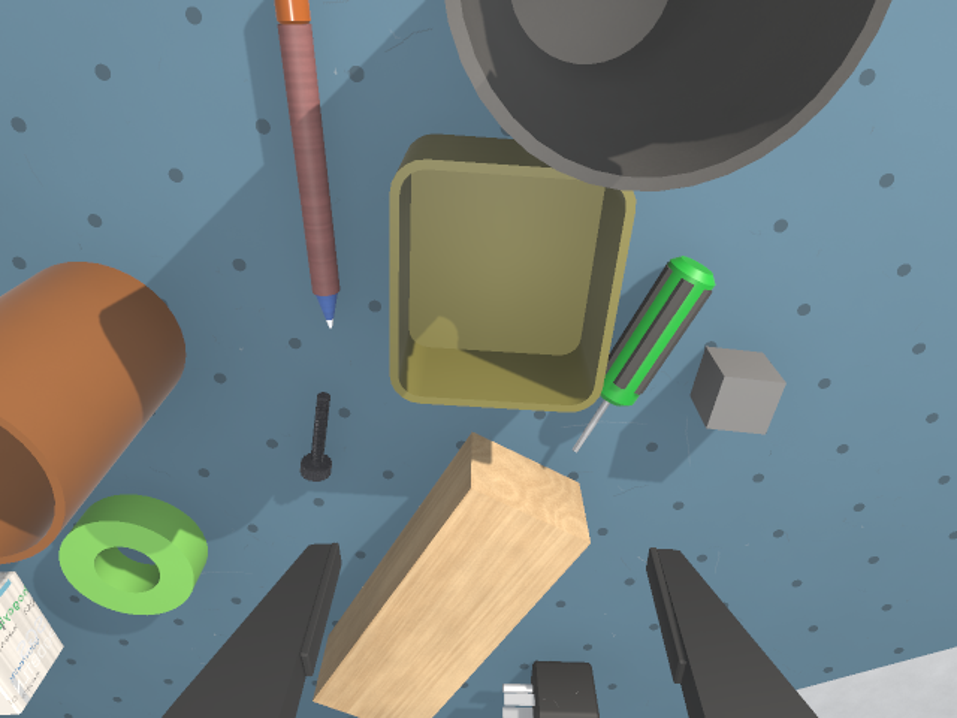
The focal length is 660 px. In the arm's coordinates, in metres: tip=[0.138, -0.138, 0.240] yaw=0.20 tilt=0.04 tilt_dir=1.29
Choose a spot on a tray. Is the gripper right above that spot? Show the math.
Tray: pixel (501, 277)
Going straight down, the gripper lands at: (489, 298)
Gap right in the picture ≈ 0.005 m
Gap up in the picture ≈ 0.009 m
Picture right, in the arm's axes = (cos(yaw), sin(yaw)) = (cos(0.20), sin(0.20)) = (0.980, 0.199)
Picture up, in the arm's axes = (-sin(yaw), cos(yaw)) = (-0.199, 0.980)
Move = gap right × picture right + gap up × picture up = 0.005 × (0.980, 0.199) + 0.009 × (-0.199, 0.980) = (0.003, 0.010) m
New position = tip + move = (0.138, -0.138) + (0.003, 0.010) = (0.141, -0.128) m
Length of the move = √(0.003² + 0.010²) = 0.010 m
Lined up (within 0.02 m)? 0.010 < 0.02, so yes
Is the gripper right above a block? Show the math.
Block: pixel (453, 584)
Going straight down, the gripper lands at: (489, 298)
Gap right in the picture ≈ -0.016 m
Gap up in the picture ≈ -0.125 m
Picture right, in the arm's axes = (cos(yaw), sin(yaw)) = (cos(0.20), sin(0.20)) = (0.980, 0.199)
Picture up, in the arm's axes = (-sin(yaw), cos(yaw)) = (-0.199, 0.980)
Move = gap right × picture right + gap up × picture up = -0.016 × (0.980, 0.199) + (-0.125) × (-0.199, 0.980) = (0.009, -0.126) m
New position = tip + move = (0.138, -0.138) + (0.009, -0.126) = (0.147, -0.264) m
Length of the move = √(0.009² + (-0.126)²) = 0.126 m
Lined up (within 0.02 m)? 0.126 ≥ 0.02, so no
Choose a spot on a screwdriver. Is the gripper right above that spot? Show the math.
Screwdriver: pixel (652, 334)
Going straight down, the gripper lands at: (489, 298)
Gap right in the picture ≈ 0.064 m
Gap up in the picture ≈ -0.007 m
Picture right, in the arm's axes = (cos(yaw), sin(yaw)) = (cos(0.20), sin(0.20)) = (0.980, 0.199)
Picture up, in the arm's axes = (-sin(yaw), cos(yaw)) = (-0.199, 0.980)
Move = gap right × picture right + gap up × picture up = 0.064 × (0.980, 0.199) + (-0.007) × (-0.199, 0.980) = (0.064, 0.006) m
New position = tip + move = (0.138, -0.138) + (0.064, 0.006) = (0.202, -0.132) m
Length of the move = √(0.064² + 0.006²) = 0.064 m
Lined up (within 0.02 m)? 0.064 ≥ 0.02, so no
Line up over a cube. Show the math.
Cube: pixel (736, 391)
Going straight down, the gripper lands at: (489, 298)
Gap right in the picture ≈ 0.100 m
Gap up in the picture ≈ -0.030 m
Picture right, in the arm's axes = (cos(yaw), sin(yaw)) = (cos(0.20), sin(0.20)) = (0.980, 0.199)
Picture up, in the arm's axes = (-sin(yaw), cos(yaw)) = (-0.199, 0.980)
Move = gap right × picture right + gap up × picture up = 0.100 × (0.980, 0.199) + (-0.030) × (-0.199, 0.980) = (0.104, -0.009) m
New position = tip + move = (0.138, -0.138) + (0.104, -0.009) = (0.242, -0.147) m
Length of the move = √(0.104² + (-0.009)²) = 0.104 m
Lined up to begin with (within 0.02 m)? 0.104 ≥ 0.02, so no
